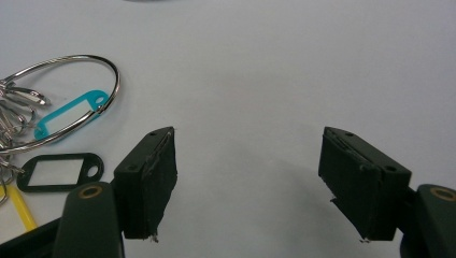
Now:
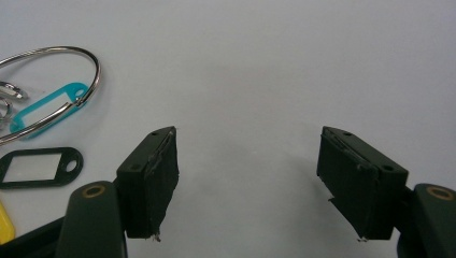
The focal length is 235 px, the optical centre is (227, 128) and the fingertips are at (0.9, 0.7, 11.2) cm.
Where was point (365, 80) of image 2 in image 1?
[371, 85]
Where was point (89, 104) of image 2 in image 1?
[109, 112]
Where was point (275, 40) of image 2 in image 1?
[287, 49]
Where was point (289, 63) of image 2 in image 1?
[300, 71]
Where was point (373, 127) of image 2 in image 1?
[379, 131]
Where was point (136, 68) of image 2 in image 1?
[153, 77]
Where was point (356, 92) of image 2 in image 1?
[362, 97]
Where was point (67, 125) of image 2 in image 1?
[88, 131]
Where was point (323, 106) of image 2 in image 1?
[329, 111]
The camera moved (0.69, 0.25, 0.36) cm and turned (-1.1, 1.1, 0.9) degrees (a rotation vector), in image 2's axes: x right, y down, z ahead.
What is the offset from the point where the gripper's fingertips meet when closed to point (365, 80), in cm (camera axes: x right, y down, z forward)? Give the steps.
Match in image 1: (371, 85)
Lens distortion: small
Corrected for the turn = (371, 85) rotated by (1.1, -1.1, -0.9) degrees = (365, 79)
Disparity in y = 79 - 80 = -1 px, too small to triangulate
Depth ≈ 14.0 cm
Right of the camera = (x - centre x) * depth / focal length = (365 - 227) * 14.0 / 235 = 8.2 cm
Down from the camera = (y - centre y) * depth / focal length = (80 - 128) * 14.0 / 235 = -2.9 cm
Offset = (right, down, depth) - fingertips = (8.2, -2.9, 14.0) - (0.9, 0.7, 11.2) = (7.3, -3.6, 2.8) cm
If I closed now, would that point be between the fingertips? no
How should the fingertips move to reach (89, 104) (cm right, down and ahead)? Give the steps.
Match in image 1: (109, 112)
Lens distortion: small
Corrected for the turn = (109, 112) rotated by (1.1, -1.1, -0.9) degrees = (103, 109)
Disparity in x = 103 - 89 = 14 px
Pixels from centre = 103 - 227 = -124 px
Depth = (focal length * move right - pixels from centre * move ahead) / disparity = (235 * 0.69 - (-124) * 0.36) / 14 = (162.15 - (-44.64)) / 14 = 206.79 / 14 = 14.8 cm
Right of the camera = (x - centre x) * depth / focal length = (89 - 227) * 14.8 / 235 = -8.7 cm
Down from the camera = (y - centre y) * depth / focal length = (104 - 128) * 14.8 / 235 = -1.5 cm
Offset = (right, down, depth) - fingertips = (-8.7, -1.5, 14.8) - (0.9, 0.7, 11.2) = (-9.6, -2.2, 3.6) cm
If I closed now, would that point be between the fingertips? no
